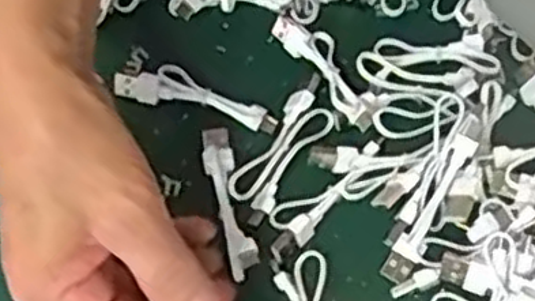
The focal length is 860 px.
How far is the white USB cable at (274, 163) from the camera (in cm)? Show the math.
Endpoints: (320, 79), (231, 198)
Physical size ≈ 7.1 cm
Size in pixels = √((320 - 231)² + (198 - 79)²) = 149 px
Depth = focal length · physical size / size in pixels = 860 · 7.1 / 149 = 41.0 cm
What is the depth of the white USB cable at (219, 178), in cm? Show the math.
Endpoints: (206, 130), (245, 279)
Physical size ≈ 7.2 cm
Size in pixels = √((245 - 206)² + (279 - 130)²) = 154 px
Depth = focal length · physical size / size in pixels = 860 · 7.2 / 154 = 40.2 cm
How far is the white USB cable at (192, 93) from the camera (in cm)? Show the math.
Endpoints: (112, 81), (277, 123)
Physical size ≈ 8.5 cm
Size in pixels = √((277 - 112)² + (123 - 81)²) = 170 px
Depth = focal length · physical size / size in pixels = 860 · 8.5 / 170 = 43.0 cm
